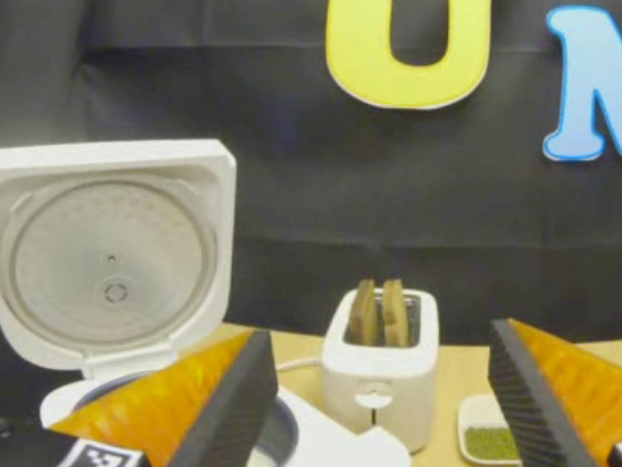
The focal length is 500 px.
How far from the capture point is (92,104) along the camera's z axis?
3.147 feet

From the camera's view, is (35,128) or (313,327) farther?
(313,327)

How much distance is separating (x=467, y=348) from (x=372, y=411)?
37.6 cm

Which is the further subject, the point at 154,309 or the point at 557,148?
the point at 557,148

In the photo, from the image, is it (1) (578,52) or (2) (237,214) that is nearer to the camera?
(1) (578,52)

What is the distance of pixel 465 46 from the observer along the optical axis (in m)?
0.775

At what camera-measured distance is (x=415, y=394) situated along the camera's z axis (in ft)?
1.749

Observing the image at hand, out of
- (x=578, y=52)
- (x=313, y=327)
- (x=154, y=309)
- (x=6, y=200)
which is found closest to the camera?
(x=6, y=200)

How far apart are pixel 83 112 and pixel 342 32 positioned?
22.99 inches

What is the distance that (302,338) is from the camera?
92.3 cm

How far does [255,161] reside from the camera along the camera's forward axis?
3.013 feet

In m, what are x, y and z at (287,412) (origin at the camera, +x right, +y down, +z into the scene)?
(-0.028, 0.205, 0.457)

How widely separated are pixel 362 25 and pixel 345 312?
1.870 feet

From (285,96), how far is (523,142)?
0.454 meters

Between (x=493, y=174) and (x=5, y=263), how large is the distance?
77.6 centimetres

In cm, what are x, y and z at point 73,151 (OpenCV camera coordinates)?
(-20.4, -6.7, 37.6)

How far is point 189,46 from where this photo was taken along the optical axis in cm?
88.1

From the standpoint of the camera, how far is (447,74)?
799 mm

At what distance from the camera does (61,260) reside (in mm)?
411

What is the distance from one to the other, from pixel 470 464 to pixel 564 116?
0.680m

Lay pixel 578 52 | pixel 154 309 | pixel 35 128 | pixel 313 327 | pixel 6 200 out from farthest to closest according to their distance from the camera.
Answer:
1. pixel 313 327
2. pixel 35 128
3. pixel 578 52
4. pixel 154 309
5. pixel 6 200

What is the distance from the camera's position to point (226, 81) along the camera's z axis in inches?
34.88

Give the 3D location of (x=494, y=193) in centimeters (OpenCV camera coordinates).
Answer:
(33.6, -7.6, 84.6)
